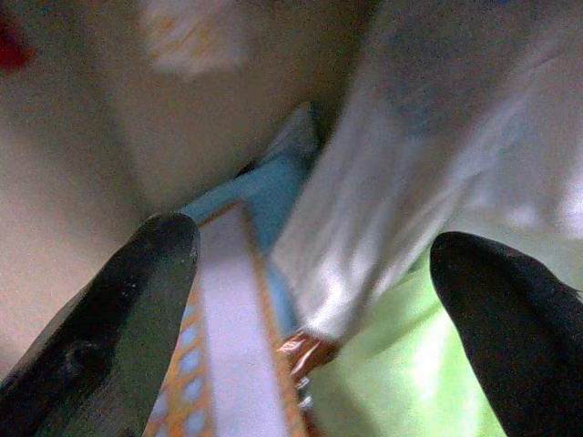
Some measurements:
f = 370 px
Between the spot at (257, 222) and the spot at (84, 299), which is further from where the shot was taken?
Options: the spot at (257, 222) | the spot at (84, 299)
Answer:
the spot at (257, 222)
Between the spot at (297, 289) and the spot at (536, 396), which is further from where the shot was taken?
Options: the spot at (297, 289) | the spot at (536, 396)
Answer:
the spot at (297, 289)
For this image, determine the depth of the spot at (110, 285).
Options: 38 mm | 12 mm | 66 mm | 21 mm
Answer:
66 mm
